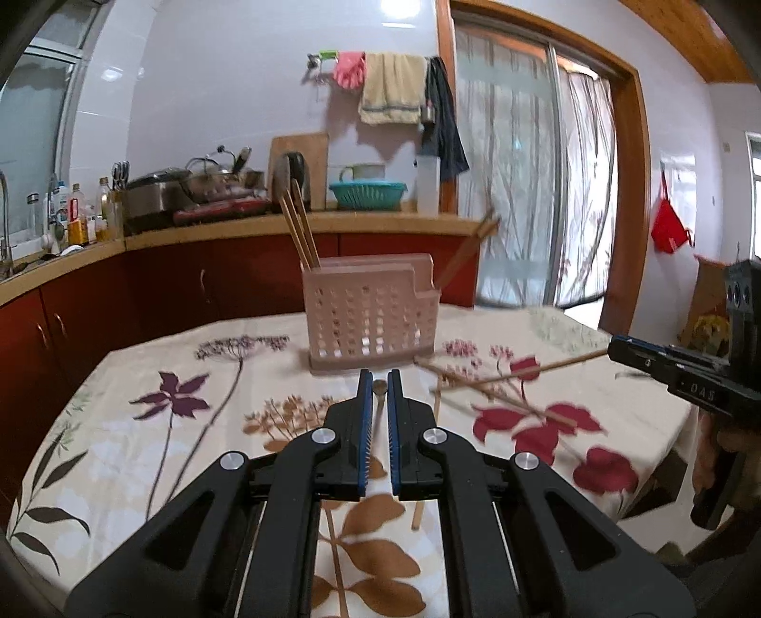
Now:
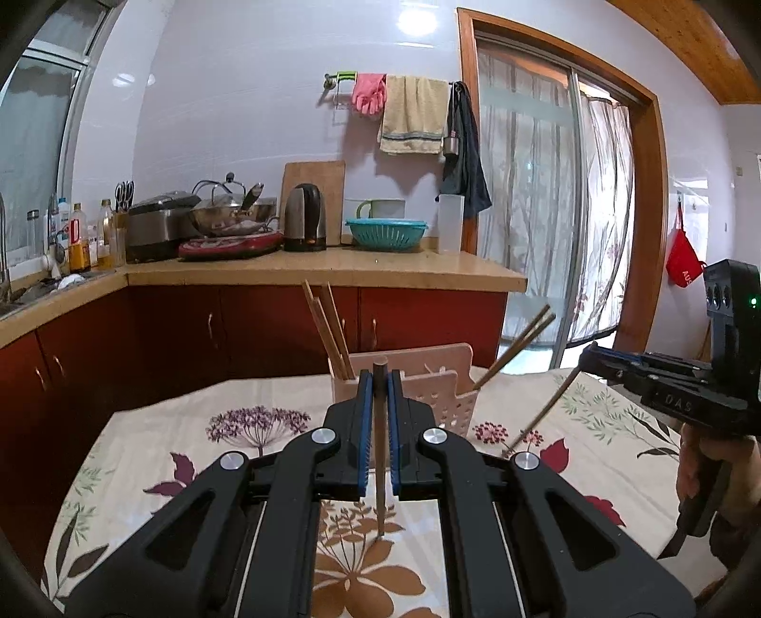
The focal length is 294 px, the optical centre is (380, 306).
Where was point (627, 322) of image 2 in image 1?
[614, 289]
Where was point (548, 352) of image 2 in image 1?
hidden
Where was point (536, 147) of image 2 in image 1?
[515, 117]
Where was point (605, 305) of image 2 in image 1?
[590, 271]
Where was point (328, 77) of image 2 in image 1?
[311, 57]
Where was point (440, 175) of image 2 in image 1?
[419, 142]
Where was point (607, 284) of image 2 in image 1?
[590, 250]
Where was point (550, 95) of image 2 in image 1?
[528, 69]
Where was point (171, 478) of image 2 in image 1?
[157, 390]
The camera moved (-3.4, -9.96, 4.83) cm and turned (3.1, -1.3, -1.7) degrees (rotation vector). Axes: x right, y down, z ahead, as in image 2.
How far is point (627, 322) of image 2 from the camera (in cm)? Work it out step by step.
In image 1: (614, 289)
Lens distortion: too large to triangulate
Estimated depth ~ 151.7 cm
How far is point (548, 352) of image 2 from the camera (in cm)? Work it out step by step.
In image 1: hidden, so can't triangulate
Estimated depth ~ 153.0 cm
